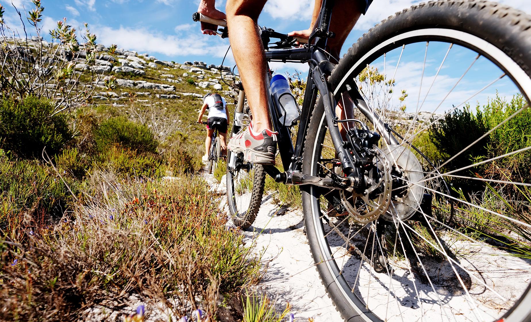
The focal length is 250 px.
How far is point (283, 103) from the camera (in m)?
1.742
